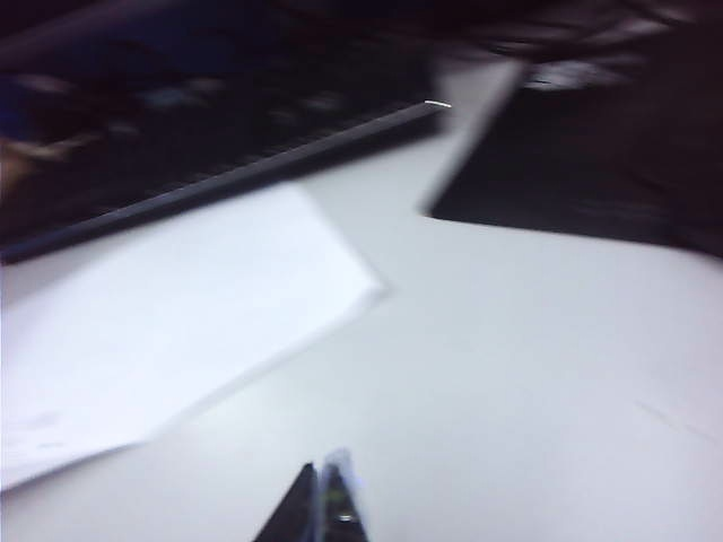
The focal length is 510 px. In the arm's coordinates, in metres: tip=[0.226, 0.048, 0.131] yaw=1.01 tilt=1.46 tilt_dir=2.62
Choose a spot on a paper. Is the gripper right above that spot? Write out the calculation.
Paper: at (158, 326)
Where the gripper would land: below the picture
Offset right in the picture ≈ -0.178 m
Offset up in the picture ≈ 0.189 m
Picture right, in the arm's axes = (cos(yaw), sin(yaw)) = (cos(1.01), sin(1.01)) = (0.532, 0.847)
Picture up, in the arm's axes = (-sin(yaw), cos(yaw)) = (-0.847, 0.532)
Move = offset right × picture right + offset up × picture up = -0.178 × (0.532, 0.847) + 0.189 × (-0.847, 0.532) = (-0.255, -0.050) m
New position = tip + move = (0.226, 0.048) + (-0.255, -0.050) = (-0.029, -0.002) m
Length of the move = √((-0.255)² + (-0.050)²) = 0.260 m
Lined up (within 0.02 m)? 0.260 ≥ 0.02, so no
